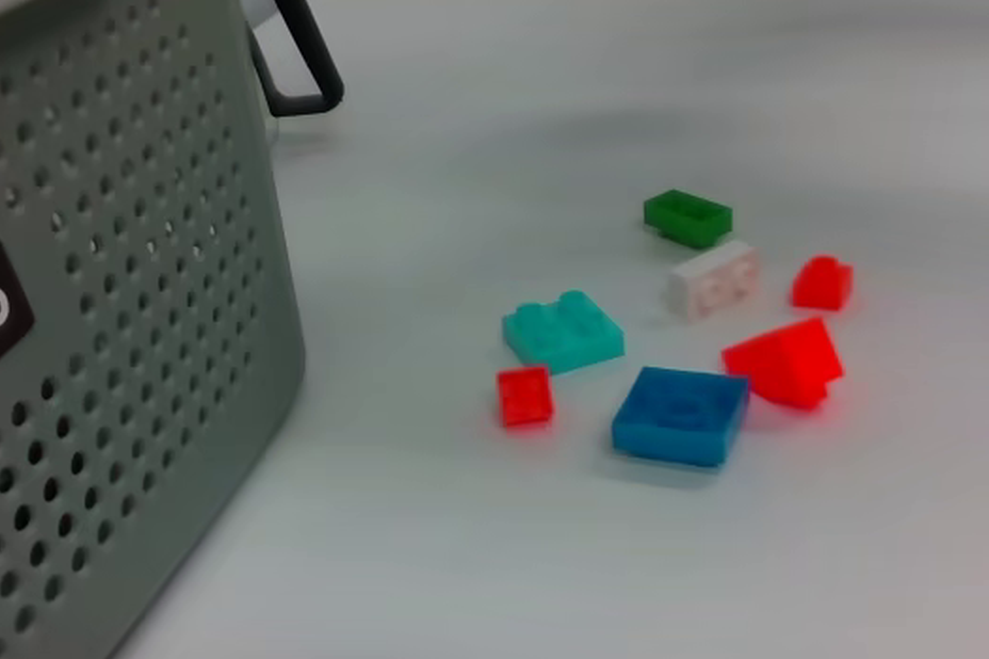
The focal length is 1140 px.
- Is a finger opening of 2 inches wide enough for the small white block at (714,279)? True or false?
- True
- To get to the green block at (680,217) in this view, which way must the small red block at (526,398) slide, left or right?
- Right
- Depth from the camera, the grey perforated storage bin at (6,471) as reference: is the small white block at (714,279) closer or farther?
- Farther
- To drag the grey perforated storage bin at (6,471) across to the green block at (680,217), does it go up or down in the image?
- Up
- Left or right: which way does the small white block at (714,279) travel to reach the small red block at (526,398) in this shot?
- Left
